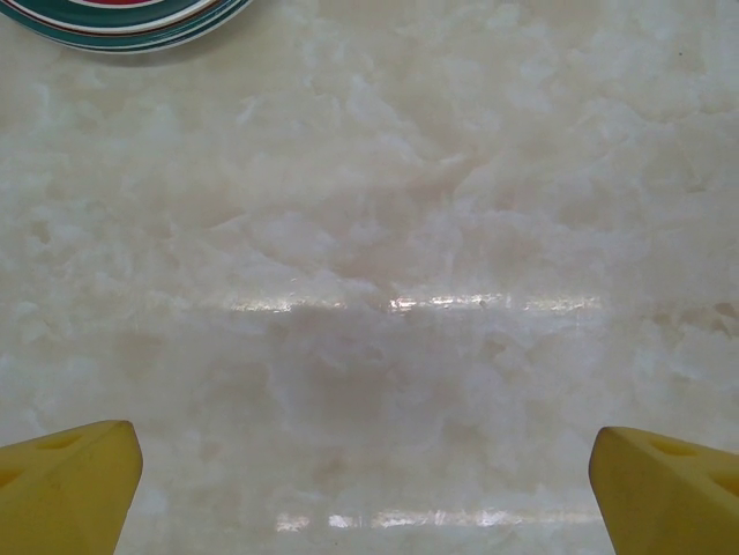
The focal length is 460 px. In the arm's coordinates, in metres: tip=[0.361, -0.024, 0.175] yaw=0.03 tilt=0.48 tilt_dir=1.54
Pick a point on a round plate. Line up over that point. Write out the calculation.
Round plate: at (75, 39)
Spot straight below the gripper: (356, 349)
Gap right in the image ~ -0.141 m
Gap up in the image ~ 0.158 m
Image right, in the arm's axes = (cos(yaw), sin(yaw)) = (cos(0.03), sin(0.03)) = (1.000, 0.030)
Image up, in the arm's axes = (-sin(yaw), cos(yaw)) = (-0.030, 1.000)
Move = gap right * image right + gap up * image up = -0.141 * (1.000, 0.030) + 0.158 * (-0.030, 1.000) = (-0.146, 0.154) m
New position = tip + move = (0.361, -0.024) + (-0.146, 0.154) = (0.215, 0.130) m
Distance to move = sqrt((-0.146)**2 + 0.154**2) = 0.212 m
Lined up before the move (within 0.02 m)? 0.212 >= 0.02, so no
